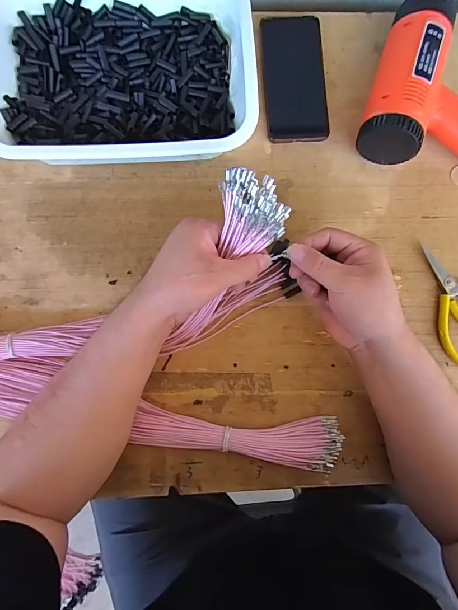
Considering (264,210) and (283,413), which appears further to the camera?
(283,413)

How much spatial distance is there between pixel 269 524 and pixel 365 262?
414 mm

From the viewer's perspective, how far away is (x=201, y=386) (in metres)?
0.396

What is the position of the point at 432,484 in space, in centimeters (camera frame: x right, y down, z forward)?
(20.3, 17.9, 33.7)

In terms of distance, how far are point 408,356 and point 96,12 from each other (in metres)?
0.508

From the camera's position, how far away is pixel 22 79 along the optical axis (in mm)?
388

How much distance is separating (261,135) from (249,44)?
0.305ft

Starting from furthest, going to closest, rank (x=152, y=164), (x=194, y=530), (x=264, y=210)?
(x=194, y=530) > (x=152, y=164) > (x=264, y=210)

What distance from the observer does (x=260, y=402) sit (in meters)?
0.397

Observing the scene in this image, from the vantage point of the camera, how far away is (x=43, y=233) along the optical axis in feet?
1.324

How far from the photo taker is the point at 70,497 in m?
0.308

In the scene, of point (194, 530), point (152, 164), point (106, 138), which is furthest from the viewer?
point (194, 530)

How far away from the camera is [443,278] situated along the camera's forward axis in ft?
1.334

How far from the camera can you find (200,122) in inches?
15.58

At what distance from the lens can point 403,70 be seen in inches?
14.46

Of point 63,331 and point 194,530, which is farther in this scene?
point 194,530

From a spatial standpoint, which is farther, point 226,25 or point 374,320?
point 226,25

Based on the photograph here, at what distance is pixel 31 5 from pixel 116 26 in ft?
0.312

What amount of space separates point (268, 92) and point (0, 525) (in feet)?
1.748

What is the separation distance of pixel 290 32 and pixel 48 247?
406 millimetres

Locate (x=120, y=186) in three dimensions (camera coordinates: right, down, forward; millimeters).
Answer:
(-134, -146, 414)

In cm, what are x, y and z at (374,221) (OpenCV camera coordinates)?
(18.2, -10.4, 42.3)

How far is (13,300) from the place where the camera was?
394mm
